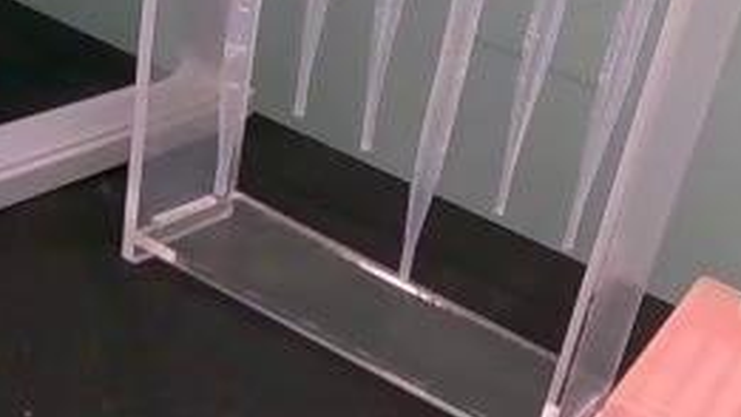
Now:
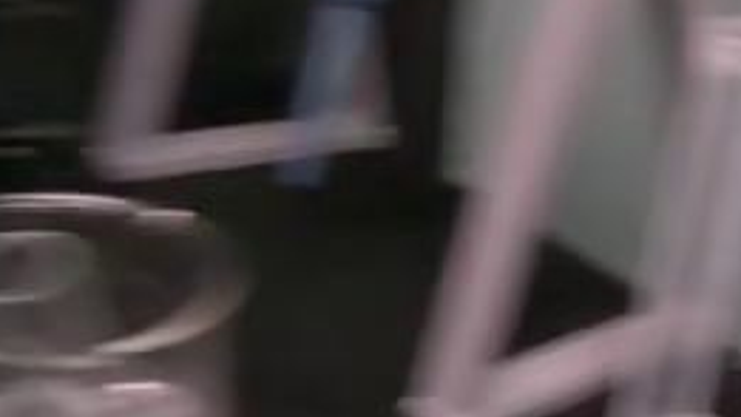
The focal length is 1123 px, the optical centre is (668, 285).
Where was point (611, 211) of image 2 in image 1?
[115, 9]
